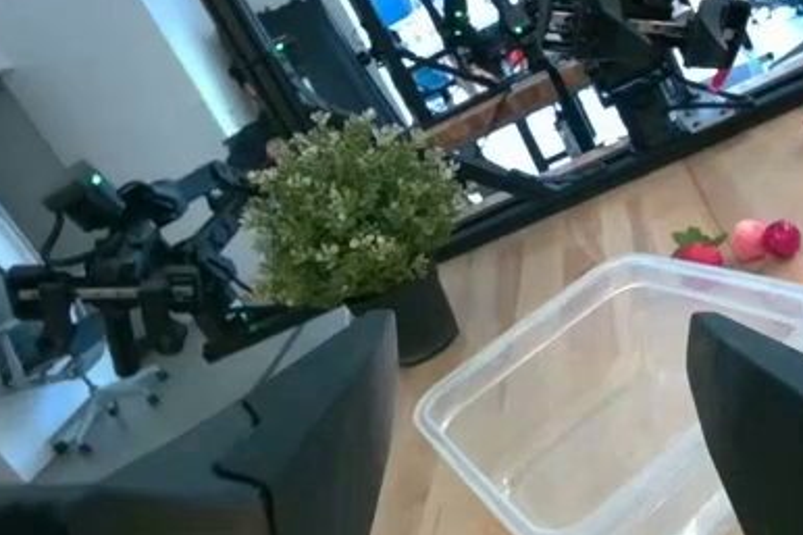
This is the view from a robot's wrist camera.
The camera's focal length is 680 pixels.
Which way, left or right, is the correct direction to pan the camera to centre the box at 614,402? -> right
If something struck the box at 614,402 on its left as seen in the photo, would the box at 614,402 move toward the edge or the middle of the frame? -> the edge
